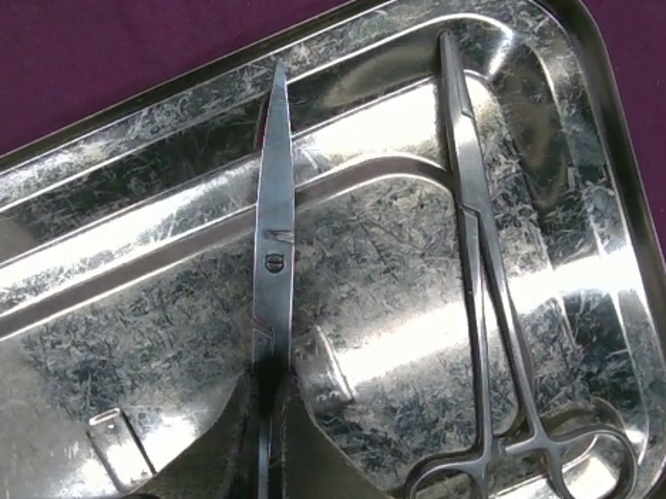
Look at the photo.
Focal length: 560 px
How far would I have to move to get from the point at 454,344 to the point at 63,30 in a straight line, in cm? roughly 12.5cm
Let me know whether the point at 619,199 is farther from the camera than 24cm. nope
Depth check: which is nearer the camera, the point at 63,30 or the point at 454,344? the point at 63,30
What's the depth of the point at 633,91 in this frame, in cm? roughly 14.5cm
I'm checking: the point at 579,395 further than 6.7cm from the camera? yep
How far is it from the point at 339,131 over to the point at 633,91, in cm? roughly 7.5cm
